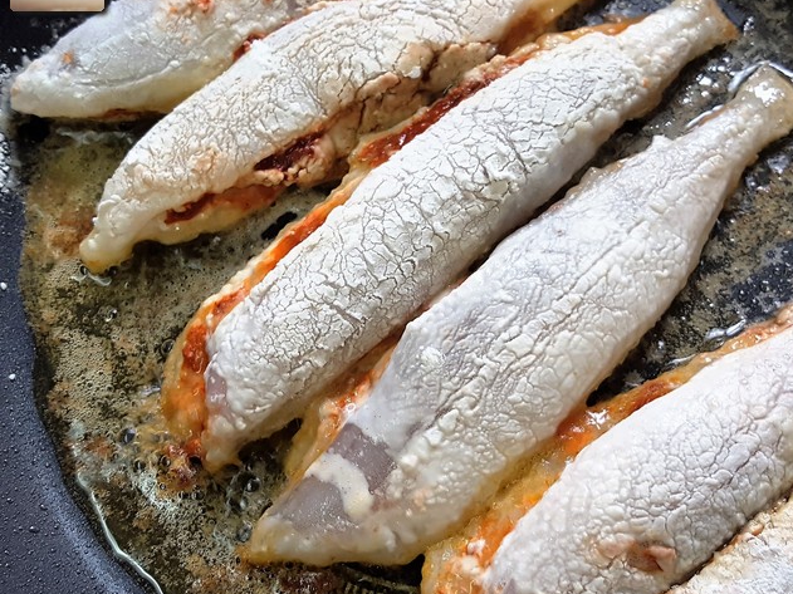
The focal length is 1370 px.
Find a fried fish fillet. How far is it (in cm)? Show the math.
Pixel: (522, 343)
Edge pixels: (277, 558), (786, 83)
Size in pixels = √((786 − 277)² + (558 − 83)²) = 696 px
Actual size ≈ 14.5 cm
Distance from the camera = focal length × actual size / size in pixels = 1370 × 14.5 / 696 = 28.5 cm
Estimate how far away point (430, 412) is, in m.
0.281
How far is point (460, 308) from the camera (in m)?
0.285
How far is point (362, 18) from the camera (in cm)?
31.2
